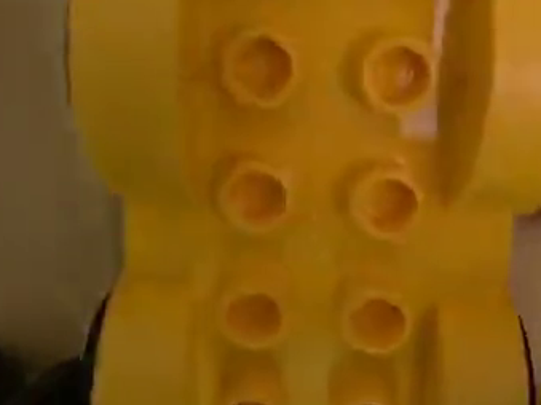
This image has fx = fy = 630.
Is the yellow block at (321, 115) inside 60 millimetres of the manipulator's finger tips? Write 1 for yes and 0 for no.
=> 1
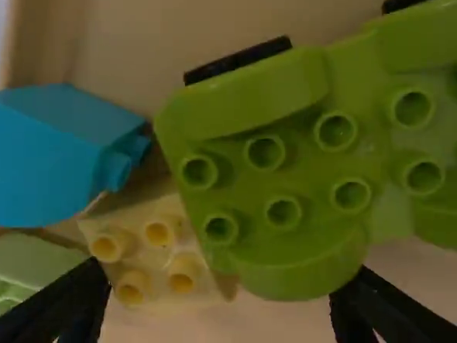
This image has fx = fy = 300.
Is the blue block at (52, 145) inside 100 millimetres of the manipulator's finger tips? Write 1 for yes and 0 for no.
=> 1
